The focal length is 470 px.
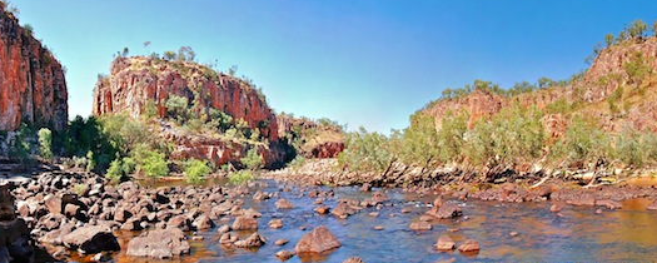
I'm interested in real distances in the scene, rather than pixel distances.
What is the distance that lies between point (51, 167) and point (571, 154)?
2519 inches

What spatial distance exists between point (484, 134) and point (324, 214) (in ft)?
102

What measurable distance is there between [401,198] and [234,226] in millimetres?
21585

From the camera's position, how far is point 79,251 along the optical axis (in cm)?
1936

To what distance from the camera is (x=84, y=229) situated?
20.2 metres

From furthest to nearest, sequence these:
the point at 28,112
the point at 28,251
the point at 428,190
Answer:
the point at 28,112 > the point at 428,190 > the point at 28,251

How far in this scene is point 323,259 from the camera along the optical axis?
1860 cm

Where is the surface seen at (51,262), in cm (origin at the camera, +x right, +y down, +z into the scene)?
(-1048, 496, 1783)

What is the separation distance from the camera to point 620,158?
2224 inches

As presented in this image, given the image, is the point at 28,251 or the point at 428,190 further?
the point at 428,190

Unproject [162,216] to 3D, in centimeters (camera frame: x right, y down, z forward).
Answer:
(-991, 503, 2790)

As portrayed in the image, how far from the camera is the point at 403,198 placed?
142 ft

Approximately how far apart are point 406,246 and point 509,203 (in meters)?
18.8

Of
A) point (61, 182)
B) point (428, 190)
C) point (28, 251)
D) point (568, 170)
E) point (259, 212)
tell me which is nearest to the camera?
point (28, 251)

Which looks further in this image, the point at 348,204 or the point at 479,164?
the point at 479,164

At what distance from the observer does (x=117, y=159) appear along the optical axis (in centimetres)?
7751

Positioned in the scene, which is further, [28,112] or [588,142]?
[28,112]

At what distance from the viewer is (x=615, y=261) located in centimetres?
1702

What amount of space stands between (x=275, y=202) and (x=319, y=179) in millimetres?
31117

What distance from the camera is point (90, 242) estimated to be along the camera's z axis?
19319mm

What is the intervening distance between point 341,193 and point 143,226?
2852 centimetres

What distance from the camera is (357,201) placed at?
3962cm

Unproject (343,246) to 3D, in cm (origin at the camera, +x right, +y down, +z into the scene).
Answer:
(69, 522, 2119)
